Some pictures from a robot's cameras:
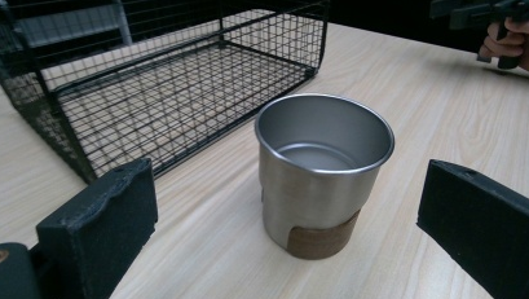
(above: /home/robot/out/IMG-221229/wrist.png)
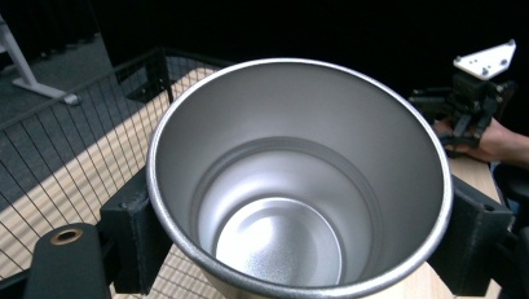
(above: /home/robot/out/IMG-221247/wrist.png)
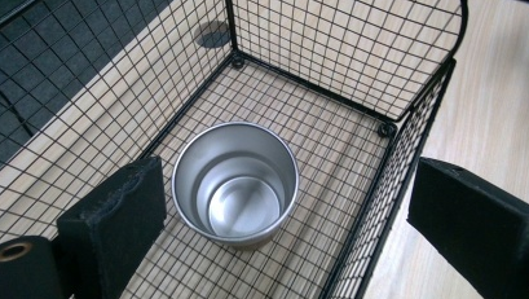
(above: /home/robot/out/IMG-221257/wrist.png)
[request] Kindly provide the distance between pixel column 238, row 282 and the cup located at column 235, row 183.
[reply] approximately 8.3 cm
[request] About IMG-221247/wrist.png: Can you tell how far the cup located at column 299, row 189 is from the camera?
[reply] approximately 10.9 cm
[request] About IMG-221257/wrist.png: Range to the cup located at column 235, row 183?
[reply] approximately 25.3 cm
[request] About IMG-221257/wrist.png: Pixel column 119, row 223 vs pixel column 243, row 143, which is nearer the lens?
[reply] pixel column 119, row 223
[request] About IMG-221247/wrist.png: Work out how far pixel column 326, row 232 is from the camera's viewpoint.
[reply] approximately 10.1 cm
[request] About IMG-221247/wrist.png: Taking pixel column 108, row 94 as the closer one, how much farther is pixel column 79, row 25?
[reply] approximately 50.0 cm
